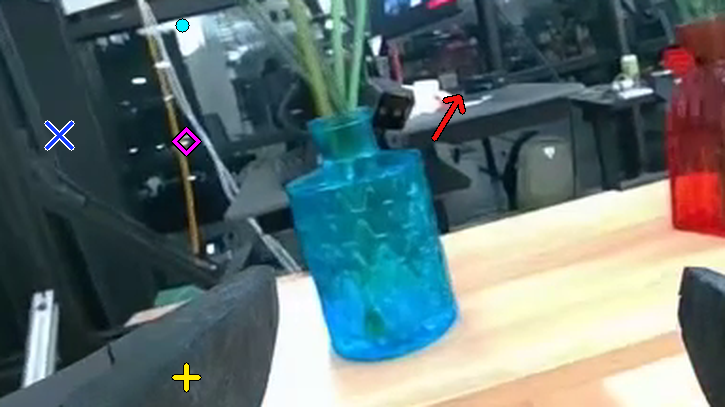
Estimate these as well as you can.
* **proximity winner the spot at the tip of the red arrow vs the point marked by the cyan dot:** spot at the tip of the red arrow
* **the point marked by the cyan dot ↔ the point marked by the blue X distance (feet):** 3.7
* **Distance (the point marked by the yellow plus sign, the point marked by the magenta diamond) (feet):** 12.1
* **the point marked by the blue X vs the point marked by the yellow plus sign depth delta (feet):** 8.7
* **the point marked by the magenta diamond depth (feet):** 11.9
